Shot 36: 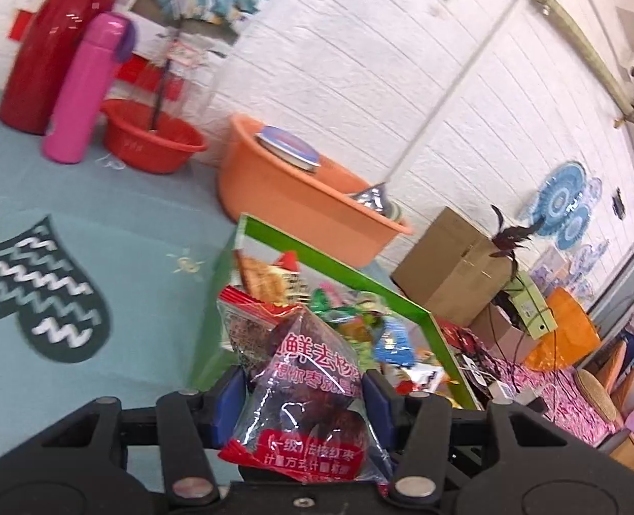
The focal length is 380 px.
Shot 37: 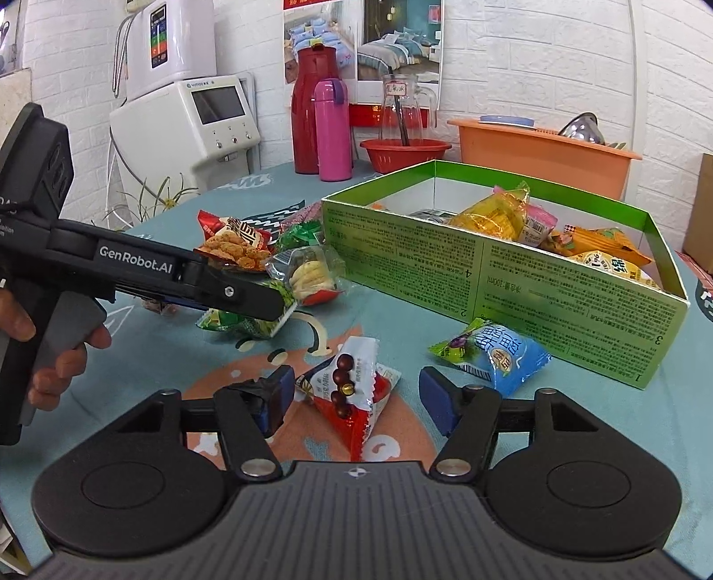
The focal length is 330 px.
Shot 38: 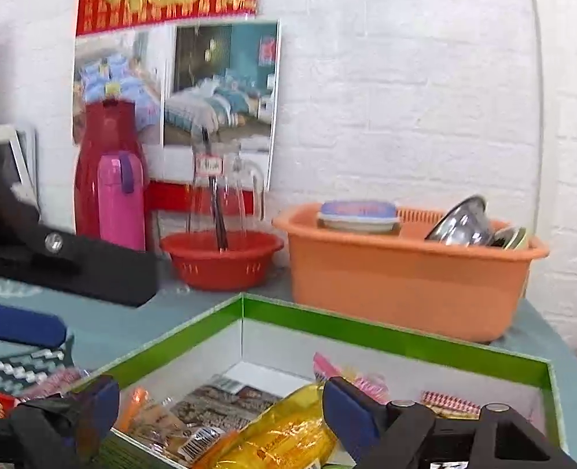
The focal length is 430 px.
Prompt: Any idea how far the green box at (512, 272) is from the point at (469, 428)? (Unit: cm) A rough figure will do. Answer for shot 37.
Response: 14 cm

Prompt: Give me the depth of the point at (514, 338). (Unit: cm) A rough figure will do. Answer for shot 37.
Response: 17 cm

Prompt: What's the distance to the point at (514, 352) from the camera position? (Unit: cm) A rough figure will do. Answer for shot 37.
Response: 16 cm

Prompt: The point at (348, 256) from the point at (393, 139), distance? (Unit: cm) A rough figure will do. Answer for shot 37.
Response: 48 cm

